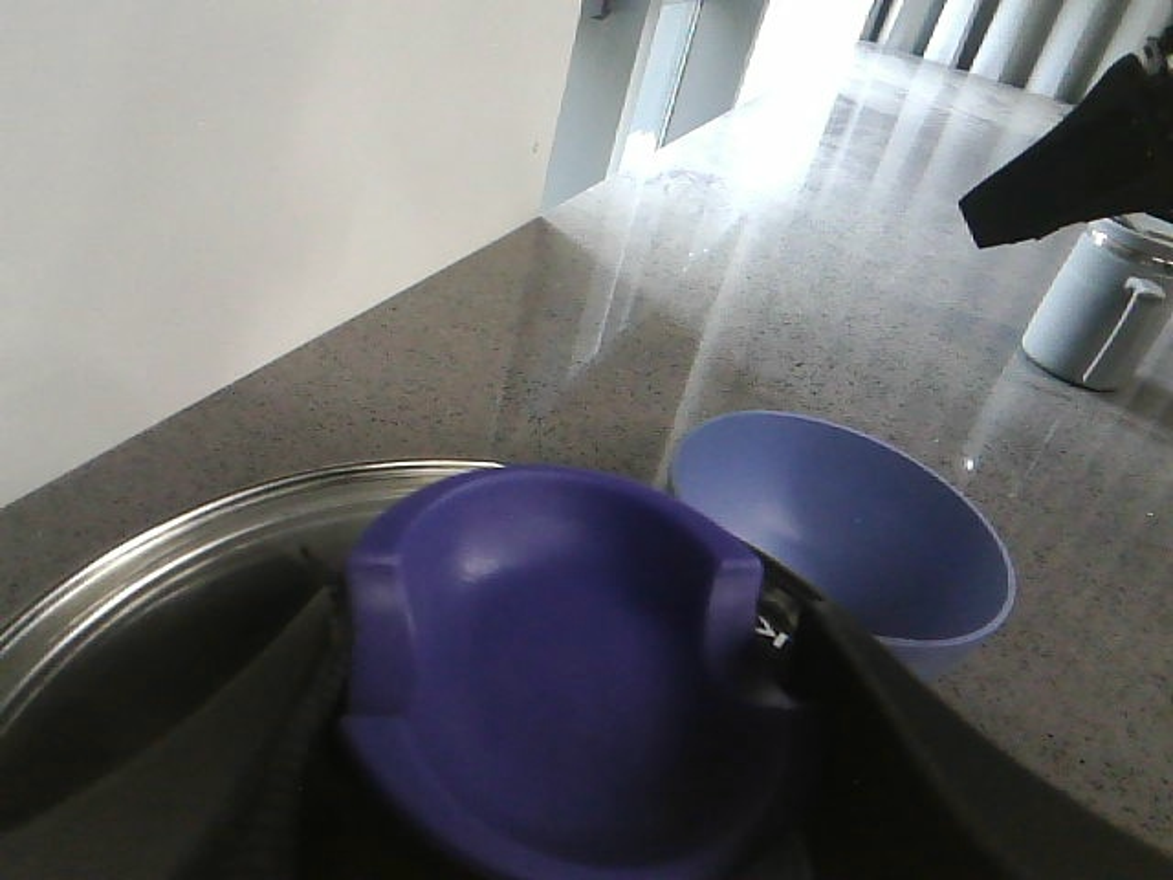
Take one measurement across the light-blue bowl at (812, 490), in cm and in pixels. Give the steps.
Actual span ~ 15.6 cm
Edge pixels: (716, 418), (998, 627)
Span in pixels = sqrt((998 - 716)**2 + (627 - 418)**2) = 351 px
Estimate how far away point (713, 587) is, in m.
0.12
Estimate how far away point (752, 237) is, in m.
0.85
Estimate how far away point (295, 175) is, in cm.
44.6
